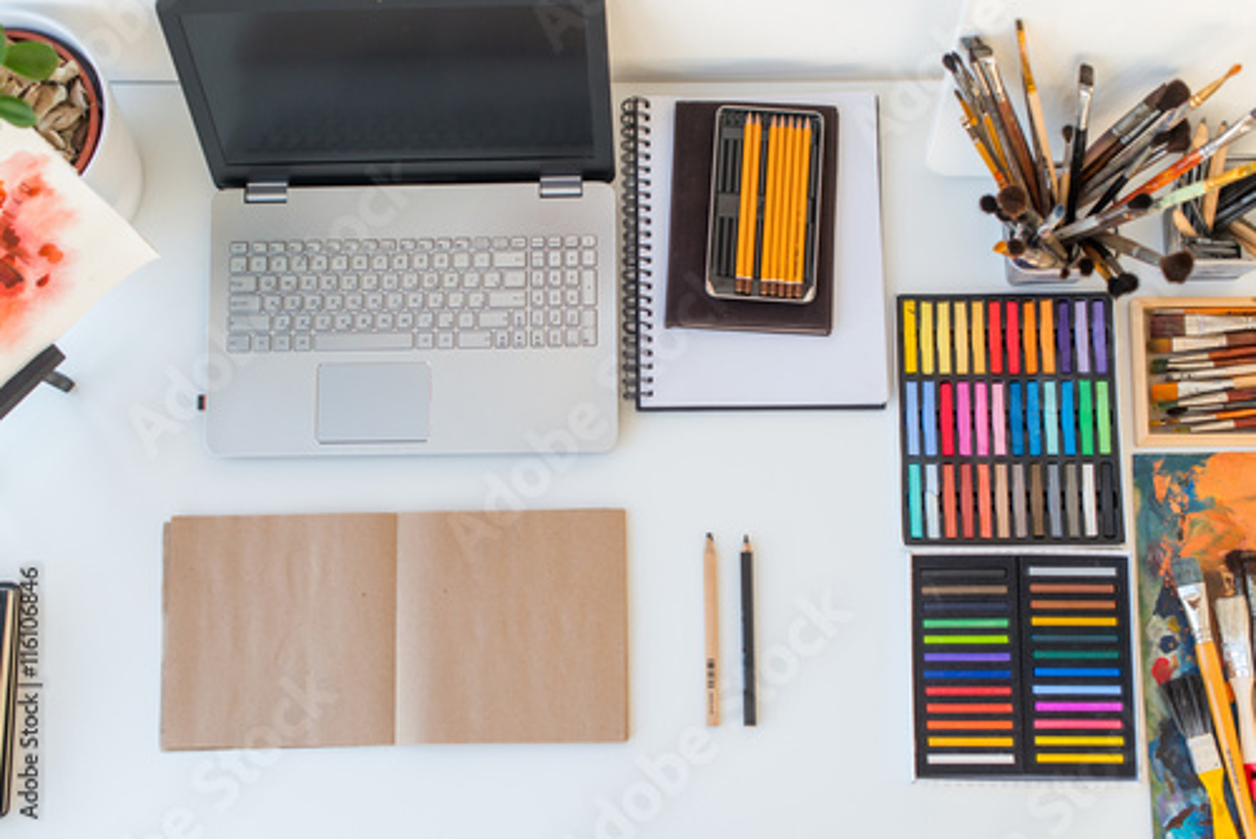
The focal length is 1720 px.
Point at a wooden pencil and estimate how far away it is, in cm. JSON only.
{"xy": [712, 629], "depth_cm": 157.0}
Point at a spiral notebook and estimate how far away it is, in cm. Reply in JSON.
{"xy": [754, 352], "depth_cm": 159.3}
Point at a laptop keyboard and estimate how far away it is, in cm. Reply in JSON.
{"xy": [413, 295], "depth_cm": 159.1}
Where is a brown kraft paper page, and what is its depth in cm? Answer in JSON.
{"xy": [280, 631], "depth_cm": 156.9}
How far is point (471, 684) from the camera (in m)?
1.561
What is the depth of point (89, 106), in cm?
154.8
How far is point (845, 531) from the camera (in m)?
1.590
